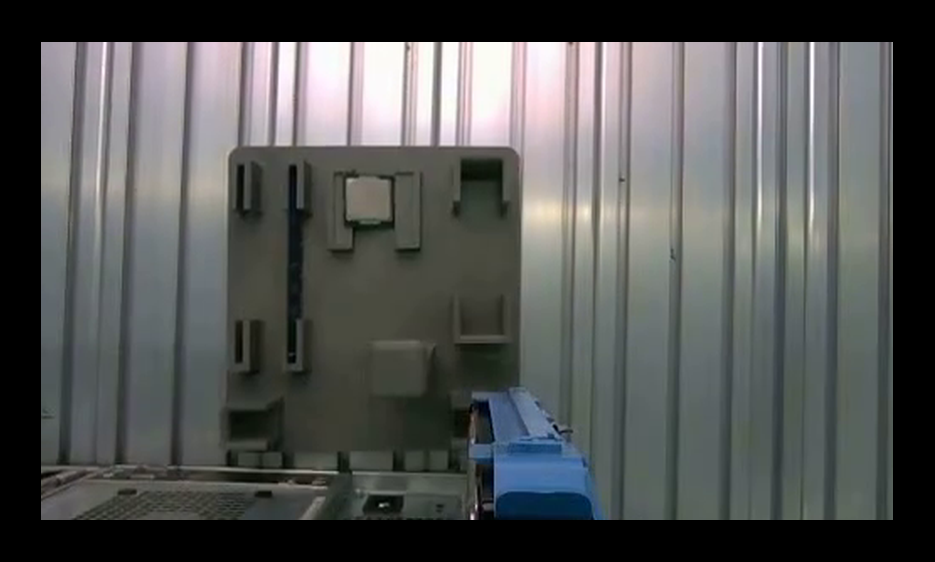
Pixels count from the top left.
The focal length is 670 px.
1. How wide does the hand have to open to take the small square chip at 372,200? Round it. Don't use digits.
three centimetres
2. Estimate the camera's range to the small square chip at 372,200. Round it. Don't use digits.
forty-seven centimetres
